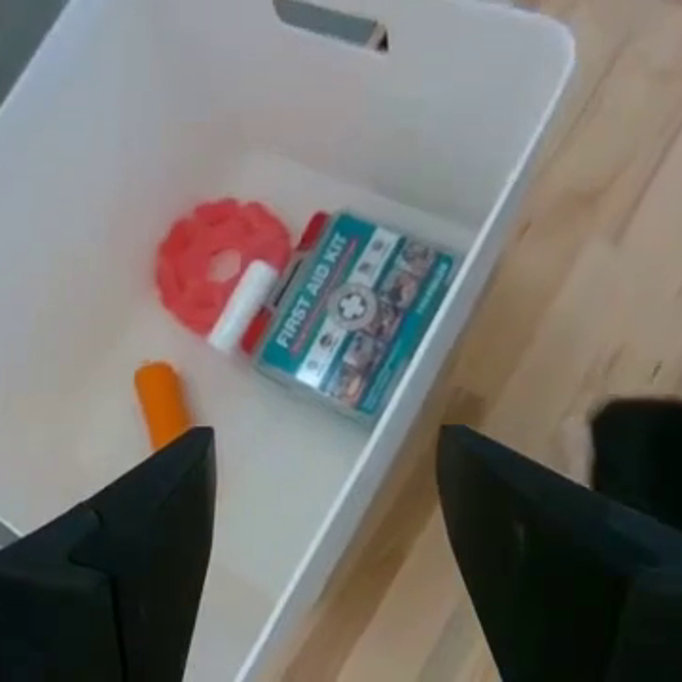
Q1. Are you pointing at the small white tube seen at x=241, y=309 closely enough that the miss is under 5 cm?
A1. no

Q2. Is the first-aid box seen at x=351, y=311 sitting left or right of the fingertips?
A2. right

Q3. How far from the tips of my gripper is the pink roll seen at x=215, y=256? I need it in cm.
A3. 41.8

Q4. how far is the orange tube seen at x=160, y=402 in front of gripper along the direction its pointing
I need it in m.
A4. 0.357

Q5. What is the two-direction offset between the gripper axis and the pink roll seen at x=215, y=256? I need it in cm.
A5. 6.2 left, 4.9 down

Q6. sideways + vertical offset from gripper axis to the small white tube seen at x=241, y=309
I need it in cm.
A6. 3.8 left, 8.1 down

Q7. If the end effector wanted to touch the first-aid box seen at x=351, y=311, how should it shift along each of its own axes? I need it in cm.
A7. 4.4 right, 7.5 down, 33.8 forward

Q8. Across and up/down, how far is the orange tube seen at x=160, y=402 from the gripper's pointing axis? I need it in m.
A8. 0.105 left, 0.157 down

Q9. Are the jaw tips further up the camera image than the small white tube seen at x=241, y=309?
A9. no

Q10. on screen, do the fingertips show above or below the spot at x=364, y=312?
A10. below

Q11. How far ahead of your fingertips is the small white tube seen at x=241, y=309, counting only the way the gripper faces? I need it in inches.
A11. 14.3

